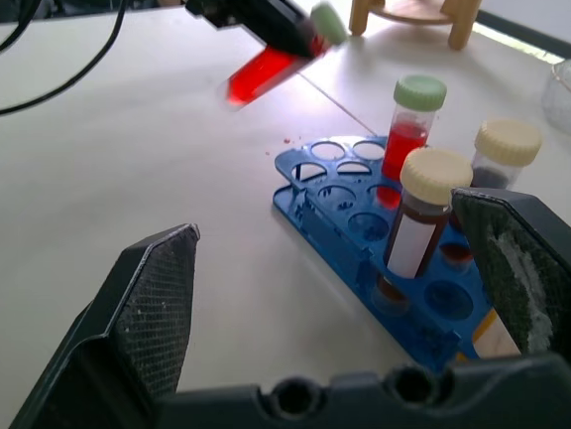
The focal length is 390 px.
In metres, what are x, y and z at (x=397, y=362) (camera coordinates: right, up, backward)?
(0.069, -0.091, -0.240)

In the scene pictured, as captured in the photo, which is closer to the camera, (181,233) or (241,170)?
(181,233)

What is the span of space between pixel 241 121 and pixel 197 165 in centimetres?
8.9

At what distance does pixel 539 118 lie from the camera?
48.5cm

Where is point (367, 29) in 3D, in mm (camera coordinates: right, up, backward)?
(141, 319, -662)

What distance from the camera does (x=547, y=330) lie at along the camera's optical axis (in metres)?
0.064

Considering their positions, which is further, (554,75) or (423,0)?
(423,0)

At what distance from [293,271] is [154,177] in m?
0.157

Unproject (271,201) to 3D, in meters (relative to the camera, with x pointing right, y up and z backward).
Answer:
(-0.012, 0.012, -0.340)

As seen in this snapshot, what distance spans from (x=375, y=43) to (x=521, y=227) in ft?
2.059

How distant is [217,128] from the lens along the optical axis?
1.361 feet

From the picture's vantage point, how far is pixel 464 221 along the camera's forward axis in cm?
9.4

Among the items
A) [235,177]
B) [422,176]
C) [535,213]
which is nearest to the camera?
[535,213]

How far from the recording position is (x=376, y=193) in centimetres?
28.0

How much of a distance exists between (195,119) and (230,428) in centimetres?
40.9

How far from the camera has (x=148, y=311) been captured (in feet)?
0.233

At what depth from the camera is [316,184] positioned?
0.935ft

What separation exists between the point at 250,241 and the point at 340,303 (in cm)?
8.3

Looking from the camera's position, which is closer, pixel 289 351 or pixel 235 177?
pixel 289 351

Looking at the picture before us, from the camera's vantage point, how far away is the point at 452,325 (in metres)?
0.203

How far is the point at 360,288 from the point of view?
0.260m

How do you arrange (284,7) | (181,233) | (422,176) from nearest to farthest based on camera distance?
(181,233) → (422,176) → (284,7)

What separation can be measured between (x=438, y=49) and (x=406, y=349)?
555 millimetres
